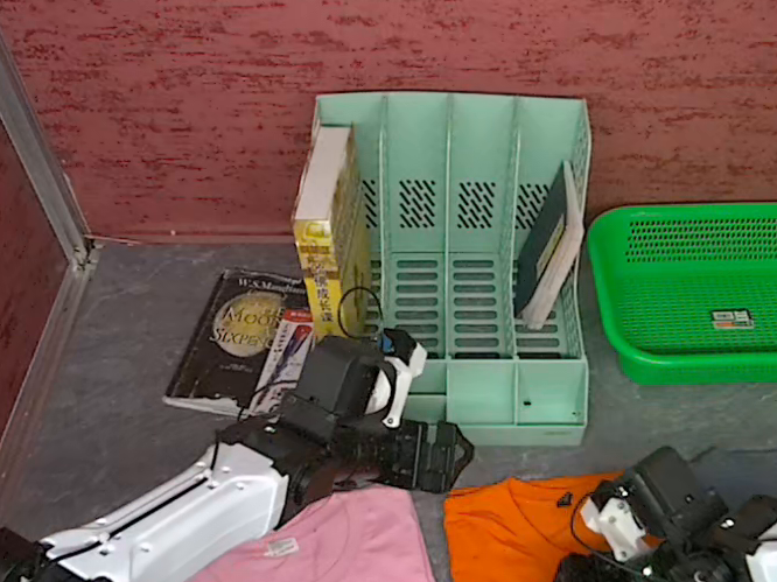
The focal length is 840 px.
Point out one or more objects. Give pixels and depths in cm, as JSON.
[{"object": "green plastic basket", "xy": [684, 295], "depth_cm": 117.1}, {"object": "thin book in organizer", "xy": [551, 254], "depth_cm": 103.1}]
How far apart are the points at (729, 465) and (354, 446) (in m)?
0.485
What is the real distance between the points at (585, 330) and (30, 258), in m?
0.754
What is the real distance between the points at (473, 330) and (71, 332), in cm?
54.3
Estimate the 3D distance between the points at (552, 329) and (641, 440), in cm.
19.1
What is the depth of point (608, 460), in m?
1.013
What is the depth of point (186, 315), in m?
1.145
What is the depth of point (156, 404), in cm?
105.8
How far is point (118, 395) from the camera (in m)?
1.064
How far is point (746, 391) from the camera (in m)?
1.081
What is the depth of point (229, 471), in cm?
59.5
